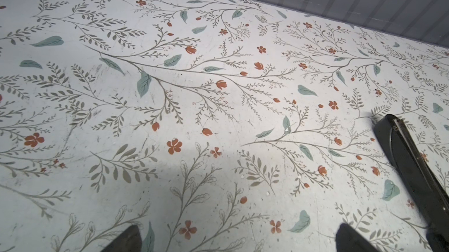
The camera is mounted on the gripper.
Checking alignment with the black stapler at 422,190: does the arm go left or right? Right
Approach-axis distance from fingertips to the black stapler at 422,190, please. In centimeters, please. Roughly 11.0 cm
